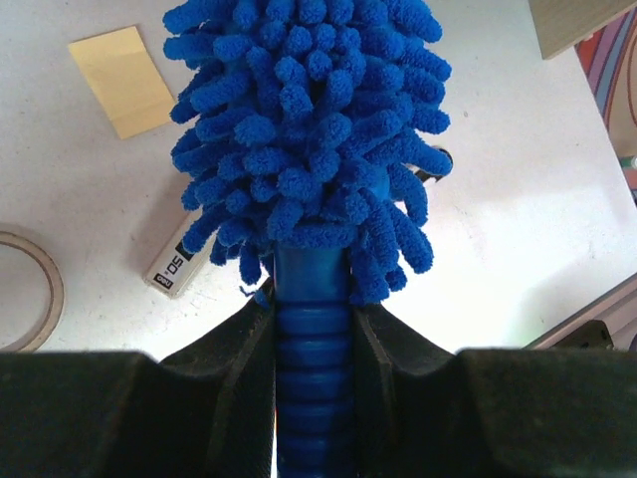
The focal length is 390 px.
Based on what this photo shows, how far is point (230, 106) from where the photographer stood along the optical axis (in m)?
0.117

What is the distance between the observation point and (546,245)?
1.420 ft

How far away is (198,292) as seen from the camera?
30.5 centimetres

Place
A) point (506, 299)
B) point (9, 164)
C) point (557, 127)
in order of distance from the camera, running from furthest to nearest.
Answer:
point (557, 127) → point (506, 299) → point (9, 164)

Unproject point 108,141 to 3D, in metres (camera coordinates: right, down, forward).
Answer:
(-0.160, -0.074, 0.296)

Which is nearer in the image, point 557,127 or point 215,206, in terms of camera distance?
point 215,206

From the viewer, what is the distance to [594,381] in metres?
0.033

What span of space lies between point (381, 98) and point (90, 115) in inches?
10.75

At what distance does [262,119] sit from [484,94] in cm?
40.0

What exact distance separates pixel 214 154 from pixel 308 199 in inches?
1.34

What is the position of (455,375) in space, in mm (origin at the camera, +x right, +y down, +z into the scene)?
(15, 15, 42)

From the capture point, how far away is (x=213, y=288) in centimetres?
30.9

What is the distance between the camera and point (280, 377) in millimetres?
115

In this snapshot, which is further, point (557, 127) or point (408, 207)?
point (557, 127)

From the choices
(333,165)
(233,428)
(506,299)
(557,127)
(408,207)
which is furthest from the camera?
(557,127)

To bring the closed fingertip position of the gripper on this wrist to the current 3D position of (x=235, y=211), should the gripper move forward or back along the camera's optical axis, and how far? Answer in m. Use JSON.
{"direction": "back", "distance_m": 0.035}

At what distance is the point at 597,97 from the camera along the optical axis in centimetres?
55.5

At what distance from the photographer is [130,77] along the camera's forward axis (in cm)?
30.2

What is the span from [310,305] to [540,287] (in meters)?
0.393

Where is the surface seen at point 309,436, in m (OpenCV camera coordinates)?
(-0.003, 0.057, 0.112)

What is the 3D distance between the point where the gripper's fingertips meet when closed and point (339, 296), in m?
0.033

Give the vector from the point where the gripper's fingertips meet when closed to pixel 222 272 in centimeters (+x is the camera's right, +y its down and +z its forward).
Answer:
(-7.5, 0.9, 16.3)

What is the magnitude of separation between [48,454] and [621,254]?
590mm

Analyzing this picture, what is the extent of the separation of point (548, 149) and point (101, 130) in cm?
46.2

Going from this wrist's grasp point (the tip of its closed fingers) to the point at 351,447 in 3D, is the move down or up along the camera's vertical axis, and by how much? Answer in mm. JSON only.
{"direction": "down", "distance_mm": 44}

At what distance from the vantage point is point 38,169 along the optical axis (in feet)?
0.913

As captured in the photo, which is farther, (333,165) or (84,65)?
(84,65)
